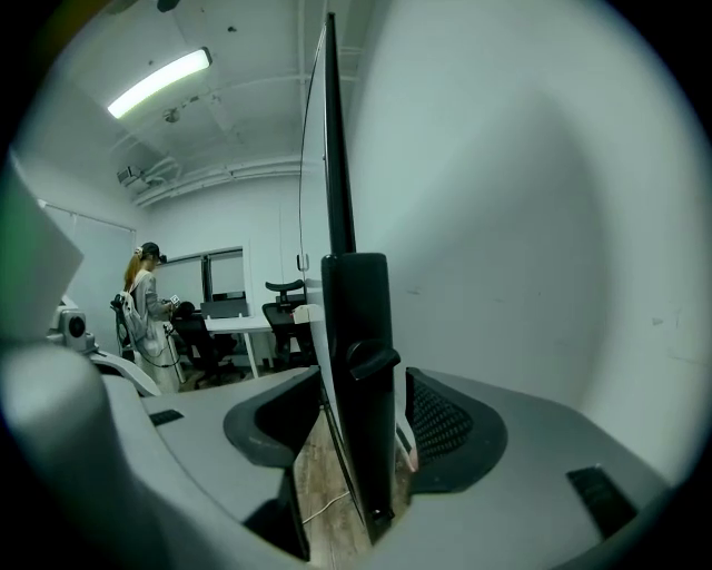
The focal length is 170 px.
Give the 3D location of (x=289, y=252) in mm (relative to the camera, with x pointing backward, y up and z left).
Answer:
(-2348, 480, 1007)

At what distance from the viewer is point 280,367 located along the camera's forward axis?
215.1cm

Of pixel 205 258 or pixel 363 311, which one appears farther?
pixel 205 258

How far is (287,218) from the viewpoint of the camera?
7.658 ft

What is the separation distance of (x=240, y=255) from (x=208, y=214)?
989 mm

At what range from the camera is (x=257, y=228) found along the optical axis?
226.4 cm

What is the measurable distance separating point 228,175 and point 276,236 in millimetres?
1235

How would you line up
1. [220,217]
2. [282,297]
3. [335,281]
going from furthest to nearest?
[220,217] → [282,297] → [335,281]

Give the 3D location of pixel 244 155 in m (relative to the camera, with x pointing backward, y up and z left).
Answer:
(-2.076, 2.171, 1.910)

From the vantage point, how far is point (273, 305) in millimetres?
1559

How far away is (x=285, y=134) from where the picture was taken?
211.2 cm

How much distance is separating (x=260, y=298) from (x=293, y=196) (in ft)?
5.375

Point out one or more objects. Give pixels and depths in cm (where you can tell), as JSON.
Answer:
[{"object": "post", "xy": [358, 335], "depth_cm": 8.1}, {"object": "knob", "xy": [369, 360], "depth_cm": 7.7}, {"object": "person", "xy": [142, 302]}]

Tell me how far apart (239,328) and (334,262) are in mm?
2047

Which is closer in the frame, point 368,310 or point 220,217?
point 368,310

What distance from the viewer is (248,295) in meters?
2.237

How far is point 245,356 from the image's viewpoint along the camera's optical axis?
7.459 feet

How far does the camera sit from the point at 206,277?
224.5 cm
